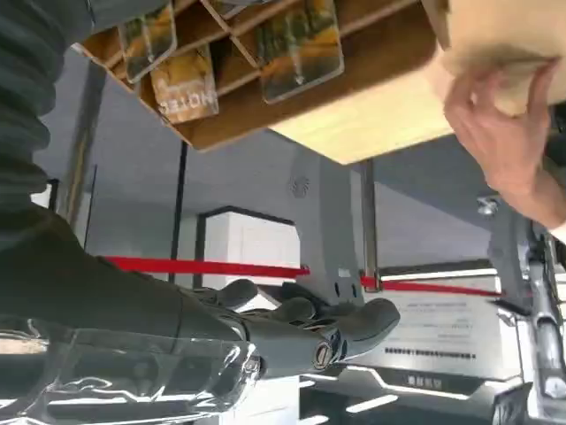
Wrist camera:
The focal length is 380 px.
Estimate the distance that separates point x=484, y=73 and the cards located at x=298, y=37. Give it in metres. ~0.296 metres
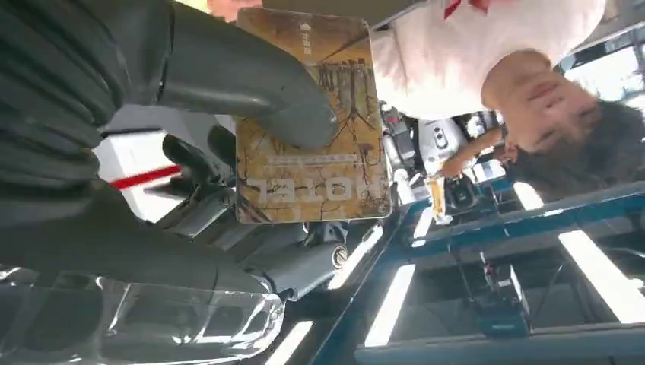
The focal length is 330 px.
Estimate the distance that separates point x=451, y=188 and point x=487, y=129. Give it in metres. ~0.388 metres
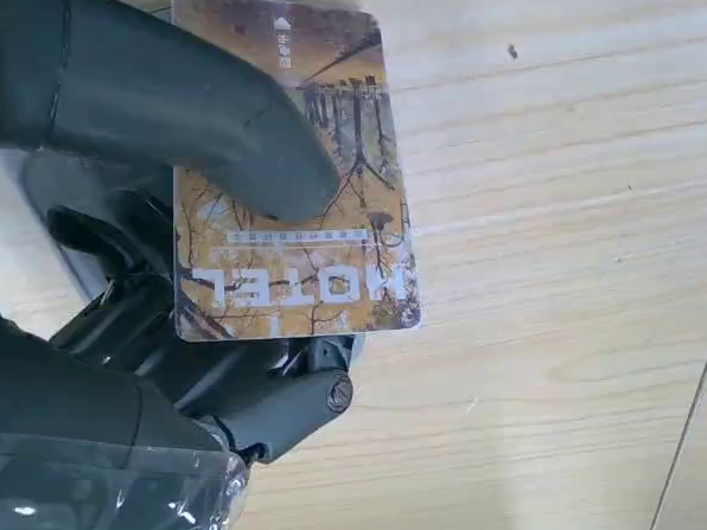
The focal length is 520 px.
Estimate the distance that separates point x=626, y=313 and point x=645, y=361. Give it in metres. ~0.034 metres
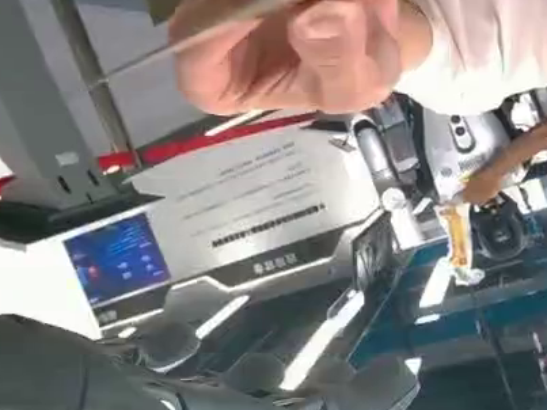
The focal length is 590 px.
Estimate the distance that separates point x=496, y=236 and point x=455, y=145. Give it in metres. ~0.355 metres
